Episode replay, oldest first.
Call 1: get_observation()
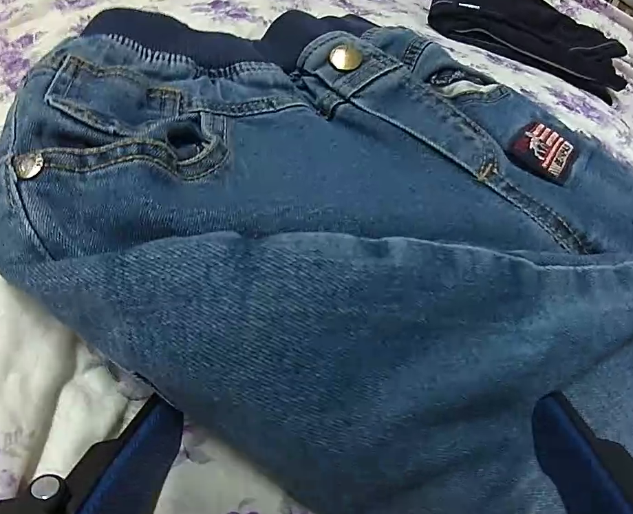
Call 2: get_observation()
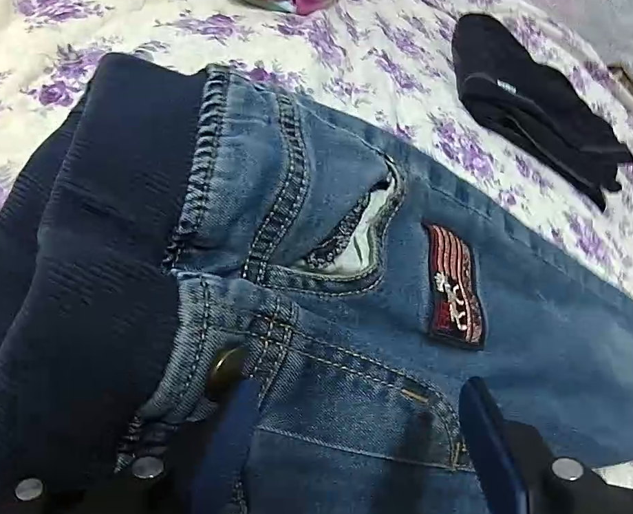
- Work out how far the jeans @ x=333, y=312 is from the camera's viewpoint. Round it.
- 6 inches
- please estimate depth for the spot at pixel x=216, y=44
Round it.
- 9 inches
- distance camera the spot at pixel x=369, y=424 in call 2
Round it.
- 5 inches
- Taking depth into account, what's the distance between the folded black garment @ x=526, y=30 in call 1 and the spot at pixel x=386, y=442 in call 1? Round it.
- 19 inches
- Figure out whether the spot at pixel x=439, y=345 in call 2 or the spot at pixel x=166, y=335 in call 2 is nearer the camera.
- the spot at pixel x=166, y=335 in call 2
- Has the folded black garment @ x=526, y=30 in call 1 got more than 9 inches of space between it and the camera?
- yep
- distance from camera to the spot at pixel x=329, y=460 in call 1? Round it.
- 3 inches
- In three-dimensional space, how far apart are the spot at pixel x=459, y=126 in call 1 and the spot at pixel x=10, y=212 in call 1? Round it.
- 7 inches
